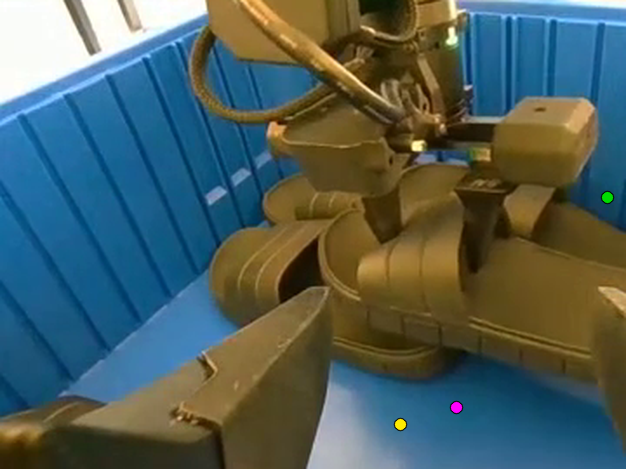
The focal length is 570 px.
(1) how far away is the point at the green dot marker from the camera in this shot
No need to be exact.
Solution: 14in
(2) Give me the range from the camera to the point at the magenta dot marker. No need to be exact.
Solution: 13in
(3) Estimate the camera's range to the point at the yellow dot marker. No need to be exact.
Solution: 14in
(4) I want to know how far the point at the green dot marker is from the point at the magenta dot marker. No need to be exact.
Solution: 7in
